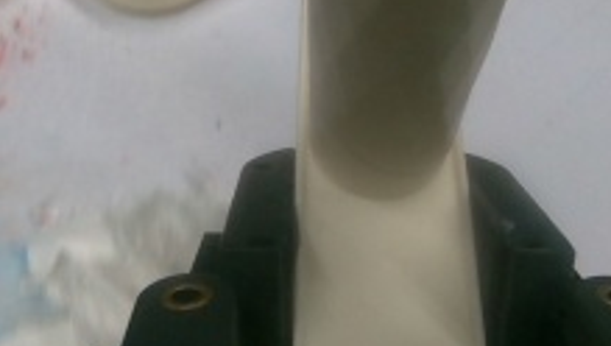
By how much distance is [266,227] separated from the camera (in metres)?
0.08

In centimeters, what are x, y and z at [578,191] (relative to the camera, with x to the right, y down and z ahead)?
(12.4, 0.8, 27.2)

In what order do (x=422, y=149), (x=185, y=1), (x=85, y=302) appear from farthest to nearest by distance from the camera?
(x=185, y=1) > (x=85, y=302) > (x=422, y=149)

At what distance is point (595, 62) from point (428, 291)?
11.55 inches

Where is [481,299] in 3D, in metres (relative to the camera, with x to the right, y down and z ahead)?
(0.025, 0.018, 0.086)

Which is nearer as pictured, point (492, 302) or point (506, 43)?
point (492, 302)

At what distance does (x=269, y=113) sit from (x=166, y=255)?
0.285ft

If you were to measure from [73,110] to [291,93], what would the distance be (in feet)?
0.33

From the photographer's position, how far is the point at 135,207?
24.6 centimetres

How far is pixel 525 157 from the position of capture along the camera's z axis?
0.925 feet

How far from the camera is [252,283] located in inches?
3.11

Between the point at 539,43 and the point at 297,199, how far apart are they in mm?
285

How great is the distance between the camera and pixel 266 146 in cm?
27.2

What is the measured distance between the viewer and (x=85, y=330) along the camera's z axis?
214mm

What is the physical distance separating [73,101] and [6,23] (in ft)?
0.22

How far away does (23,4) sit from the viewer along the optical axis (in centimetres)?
31.7

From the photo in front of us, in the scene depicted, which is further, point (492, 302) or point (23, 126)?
point (23, 126)

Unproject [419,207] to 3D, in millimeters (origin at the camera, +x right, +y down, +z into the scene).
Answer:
(17, 5, 92)

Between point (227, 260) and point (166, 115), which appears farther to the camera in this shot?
point (166, 115)

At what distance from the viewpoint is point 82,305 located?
0.22 metres

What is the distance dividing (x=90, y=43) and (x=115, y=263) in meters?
0.13

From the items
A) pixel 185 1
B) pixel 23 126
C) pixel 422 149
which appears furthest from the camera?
pixel 185 1

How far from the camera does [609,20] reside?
355 millimetres
